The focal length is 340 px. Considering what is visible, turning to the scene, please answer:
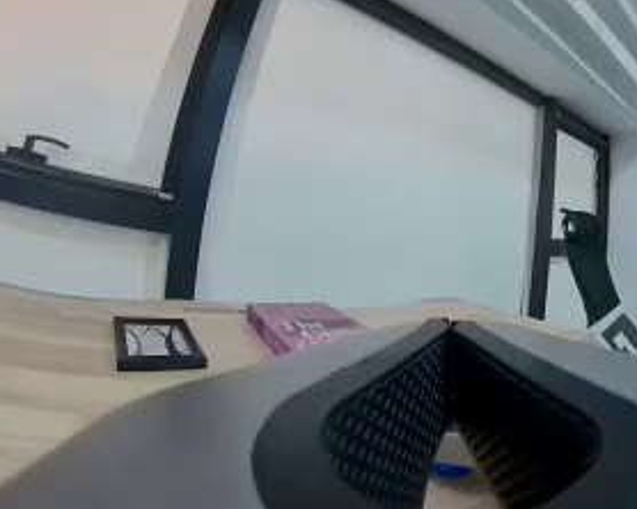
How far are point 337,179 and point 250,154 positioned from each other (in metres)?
0.309

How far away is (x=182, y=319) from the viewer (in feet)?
2.045

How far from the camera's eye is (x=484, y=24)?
1059 millimetres

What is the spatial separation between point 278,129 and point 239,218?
0.306 metres

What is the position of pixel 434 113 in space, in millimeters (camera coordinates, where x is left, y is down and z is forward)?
(-468, -590, 1328)

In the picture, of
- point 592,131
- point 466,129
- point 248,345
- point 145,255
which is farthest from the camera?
point 592,131

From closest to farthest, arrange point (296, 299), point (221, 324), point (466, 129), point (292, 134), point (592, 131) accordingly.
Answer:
point (221, 324)
point (292, 134)
point (296, 299)
point (466, 129)
point (592, 131)

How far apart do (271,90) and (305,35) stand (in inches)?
9.46

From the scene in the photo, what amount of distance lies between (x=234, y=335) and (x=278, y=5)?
1023 millimetres

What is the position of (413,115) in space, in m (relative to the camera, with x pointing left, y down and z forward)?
(-0.363, -0.555, 1.293)

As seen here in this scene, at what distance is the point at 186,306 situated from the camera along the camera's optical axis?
737mm

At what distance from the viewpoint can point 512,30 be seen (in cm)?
104.4

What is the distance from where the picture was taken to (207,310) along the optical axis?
0.731 m

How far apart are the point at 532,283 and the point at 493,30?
53.87 inches

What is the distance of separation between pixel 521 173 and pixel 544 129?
1.066ft

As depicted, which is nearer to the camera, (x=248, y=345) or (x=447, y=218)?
(x=248, y=345)

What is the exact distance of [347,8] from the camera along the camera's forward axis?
43.26 inches

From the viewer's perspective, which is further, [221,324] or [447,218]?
[447,218]

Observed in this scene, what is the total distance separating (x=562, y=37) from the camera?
1153 millimetres

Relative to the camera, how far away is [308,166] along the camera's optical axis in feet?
3.856

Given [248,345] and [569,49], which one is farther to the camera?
[569,49]

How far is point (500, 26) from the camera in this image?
1034 mm

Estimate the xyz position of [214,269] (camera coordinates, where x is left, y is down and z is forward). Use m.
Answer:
(0.313, 0.050, 1.127)
